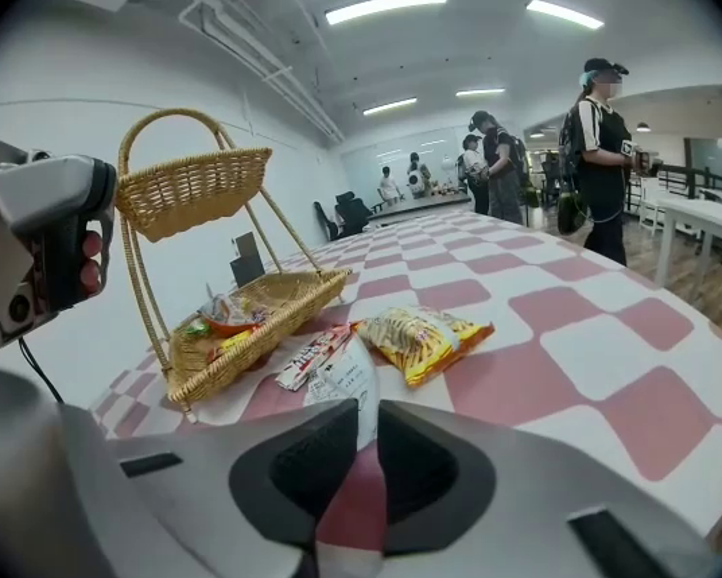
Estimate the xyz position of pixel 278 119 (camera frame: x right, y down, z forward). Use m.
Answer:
(-1.247, -2.536, 2.403)

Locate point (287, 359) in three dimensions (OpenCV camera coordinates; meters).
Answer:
(-0.082, 0.078, 0.213)

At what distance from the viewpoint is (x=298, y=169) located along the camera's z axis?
289.0cm

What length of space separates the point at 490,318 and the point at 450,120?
596.5cm

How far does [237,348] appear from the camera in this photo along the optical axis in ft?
0.47

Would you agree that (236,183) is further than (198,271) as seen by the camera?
No

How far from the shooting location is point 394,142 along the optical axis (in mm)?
4346

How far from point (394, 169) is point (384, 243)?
5036 millimetres

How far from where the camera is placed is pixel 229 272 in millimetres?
1418

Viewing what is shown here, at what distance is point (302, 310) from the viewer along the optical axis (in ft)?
0.63

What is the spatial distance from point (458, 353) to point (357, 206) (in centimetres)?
336.7

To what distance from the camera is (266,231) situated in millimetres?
1958

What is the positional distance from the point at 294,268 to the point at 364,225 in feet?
8.36

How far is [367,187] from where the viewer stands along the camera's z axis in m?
4.93

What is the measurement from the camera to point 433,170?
178.22 inches

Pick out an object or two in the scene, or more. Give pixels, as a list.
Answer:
- thin white sachet [340,387]

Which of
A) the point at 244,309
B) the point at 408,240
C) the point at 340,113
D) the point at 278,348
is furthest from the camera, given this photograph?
the point at 340,113

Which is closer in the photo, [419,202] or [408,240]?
[408,240]
